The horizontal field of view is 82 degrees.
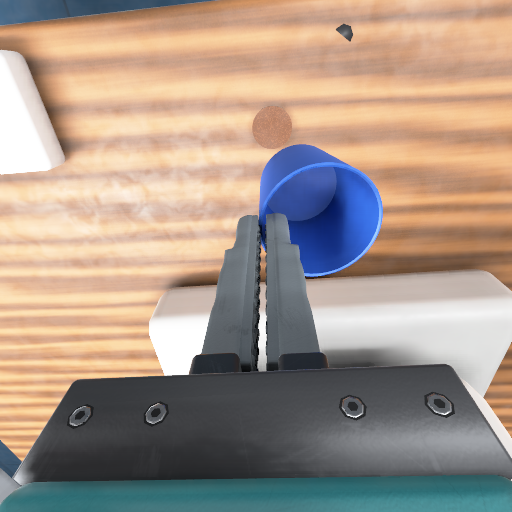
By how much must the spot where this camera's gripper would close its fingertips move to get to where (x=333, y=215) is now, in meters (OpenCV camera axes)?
(0.052, -0.013, 0.047)

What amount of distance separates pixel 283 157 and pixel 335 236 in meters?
0.06

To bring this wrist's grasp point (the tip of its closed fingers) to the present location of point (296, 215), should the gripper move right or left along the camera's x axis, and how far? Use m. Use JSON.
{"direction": "right", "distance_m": 0.027}

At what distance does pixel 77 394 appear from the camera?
2.43 inches

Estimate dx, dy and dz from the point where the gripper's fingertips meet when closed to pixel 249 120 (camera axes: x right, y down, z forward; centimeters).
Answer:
(-1.3, -17.4, 24.6)

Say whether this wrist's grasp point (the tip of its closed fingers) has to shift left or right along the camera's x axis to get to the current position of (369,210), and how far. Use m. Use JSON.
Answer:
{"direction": "right", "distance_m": 0.062}

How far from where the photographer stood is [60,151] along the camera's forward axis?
427mm

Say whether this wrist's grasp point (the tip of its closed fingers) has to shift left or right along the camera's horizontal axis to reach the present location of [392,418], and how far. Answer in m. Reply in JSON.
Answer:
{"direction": "right", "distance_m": 0.020}

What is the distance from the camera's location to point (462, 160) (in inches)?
17.23

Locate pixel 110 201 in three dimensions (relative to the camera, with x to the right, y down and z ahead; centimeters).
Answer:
(-23.6, -8.8, 47.9)

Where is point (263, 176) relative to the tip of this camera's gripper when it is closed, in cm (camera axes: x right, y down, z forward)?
(0.1, -3.8, 3.3)

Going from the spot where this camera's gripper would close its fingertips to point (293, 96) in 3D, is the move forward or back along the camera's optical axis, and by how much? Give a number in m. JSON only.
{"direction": "forward", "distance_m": 0.230}

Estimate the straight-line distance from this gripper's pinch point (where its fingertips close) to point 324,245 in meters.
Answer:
0.05

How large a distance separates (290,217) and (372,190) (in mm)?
84

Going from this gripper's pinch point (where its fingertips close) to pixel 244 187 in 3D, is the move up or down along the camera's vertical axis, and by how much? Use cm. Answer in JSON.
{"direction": "up", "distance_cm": 9.2}

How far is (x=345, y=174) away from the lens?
19.0cm

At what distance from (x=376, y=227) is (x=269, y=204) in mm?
86

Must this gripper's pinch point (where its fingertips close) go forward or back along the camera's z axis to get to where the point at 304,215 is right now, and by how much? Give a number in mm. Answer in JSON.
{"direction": "forward", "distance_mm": 63}

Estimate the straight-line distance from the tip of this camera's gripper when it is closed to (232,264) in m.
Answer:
0.05

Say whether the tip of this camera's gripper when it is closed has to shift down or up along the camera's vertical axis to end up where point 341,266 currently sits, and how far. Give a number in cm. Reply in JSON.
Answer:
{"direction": "down", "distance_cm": 2.2}
